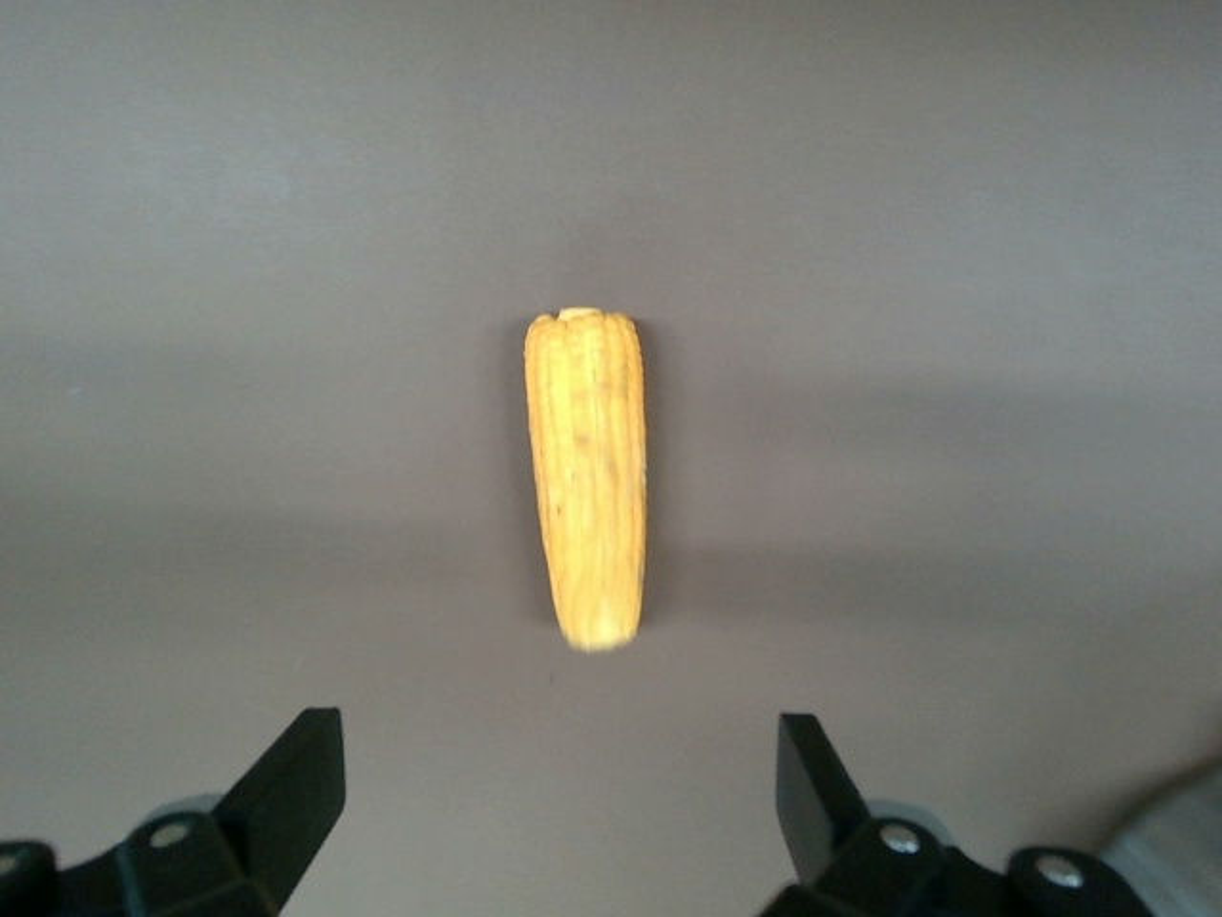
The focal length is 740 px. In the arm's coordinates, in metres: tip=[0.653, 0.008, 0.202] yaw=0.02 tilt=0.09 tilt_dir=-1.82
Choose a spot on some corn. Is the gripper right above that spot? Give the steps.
Corn: pixel (590, 478)
Spot straight below the gripper: (596, 524)
Error right in the image ≈ -0.002 m
Error up in the image ≈ 0.020 m
Image right, in the arm's axes = (cos(yaw), sin(yaw)) = (cos(0.02), sin(0.02)) = (1.000, 0.020)
Image up, in the arm's axes = (-sin(yaw), cos(yaw)) = (-0.020, 1.000)
Move = error right × image right + error up × image up = -0.002 × (1.000, 0.020) + 0.020 × (-0.020, 1.000) = (-0.002, 0.020) m
Target = tip + move = (0.653, 0.008) + (-0.002, 0.020) = (0.651, 0.028) m
Distance to move = √((-0.002)² + 0.020²) = 0.02010 m
Lined up (within 0.02 m)? 0.02010 ≥ 0.02, so no
